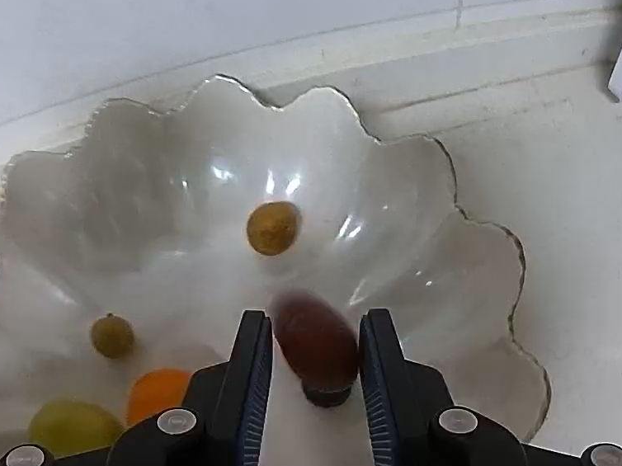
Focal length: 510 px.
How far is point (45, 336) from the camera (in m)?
0.243
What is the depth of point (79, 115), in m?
0.297
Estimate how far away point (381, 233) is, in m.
0.248
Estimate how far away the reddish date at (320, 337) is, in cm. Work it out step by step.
Real size ≈ 1.7 cm
Edge pixels: (286, 362), (344, 320)
Apparent size = √((344 − 286)² + (362 − 320)²) = 72 px
Distance from the camera = focal length × real size / apparent size = 510 × 1.7 / 72 = 12.0 cm
